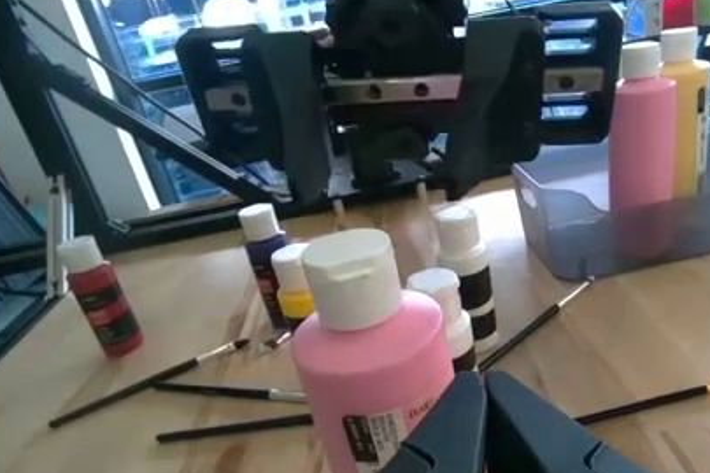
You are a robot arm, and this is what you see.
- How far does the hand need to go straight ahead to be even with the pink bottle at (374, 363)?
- 5.0 cm.
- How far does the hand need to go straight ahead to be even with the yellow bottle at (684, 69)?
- 37.8 cm.
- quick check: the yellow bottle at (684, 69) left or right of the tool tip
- Right.
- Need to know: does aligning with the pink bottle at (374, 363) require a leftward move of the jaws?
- Yes.
